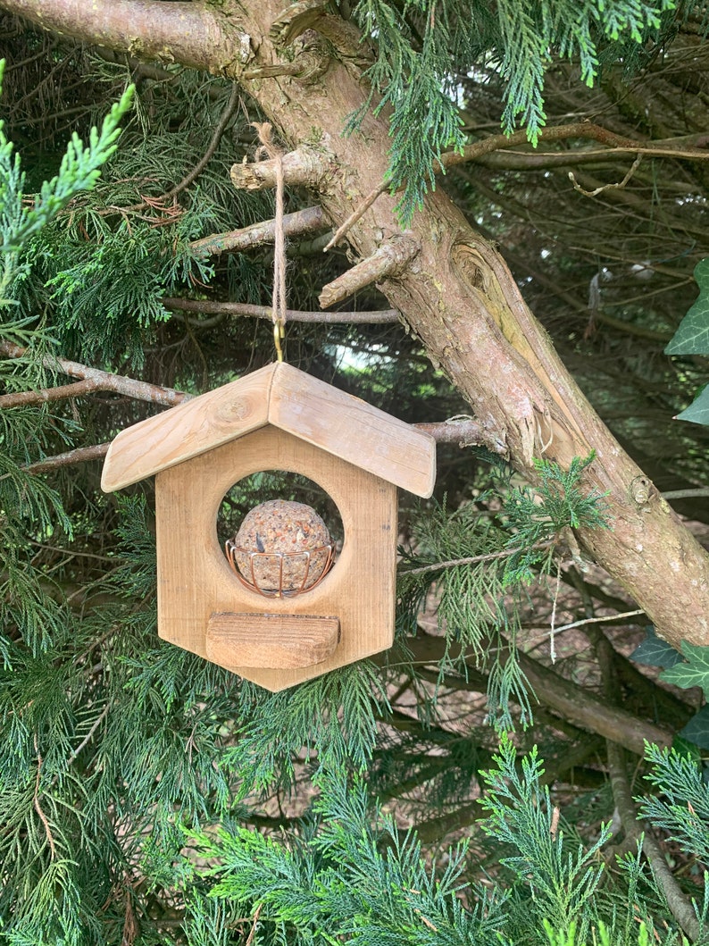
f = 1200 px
**how long is the pitched wooden roof
Give it in m. Leave out the unit.**
0.200

**Is the wooden bird feeder's width bigger than 0.3 metres?**
No.

**I'm about to grab the circular opening in wood. How wide is it (m)? Leave out the unit.**
0.088

**Between the pitched wooden roof and the bare twig seen at (289,311), which is nearer the lens?**
pitched wooden roof

**Tell me the distance between the camera and the circular opening in wood. Give it in m. Leave out the unit.**
0.834

